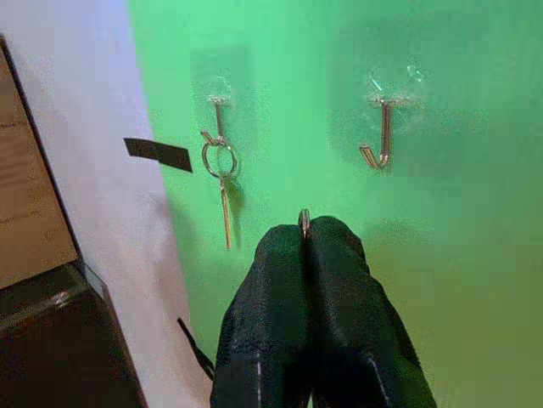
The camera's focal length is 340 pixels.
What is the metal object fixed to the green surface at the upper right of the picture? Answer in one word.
Hook
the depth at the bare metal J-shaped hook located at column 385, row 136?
It's about 121 mm away.
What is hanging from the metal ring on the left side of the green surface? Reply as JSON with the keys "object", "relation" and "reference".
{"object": "key", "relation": "hanging from", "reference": "metal ring"}
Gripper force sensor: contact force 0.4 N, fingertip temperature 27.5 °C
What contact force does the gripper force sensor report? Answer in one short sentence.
The contact force is 0.4 N.
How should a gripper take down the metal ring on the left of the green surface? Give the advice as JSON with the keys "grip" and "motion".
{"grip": "pinch the ring gently but firmly", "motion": "lift it up until it is free, then pull it away from the surface"}
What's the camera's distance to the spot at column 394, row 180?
Depth: 123 mm.
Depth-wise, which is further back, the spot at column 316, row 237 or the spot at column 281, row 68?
The spot at column 281, row 68, I'd say.
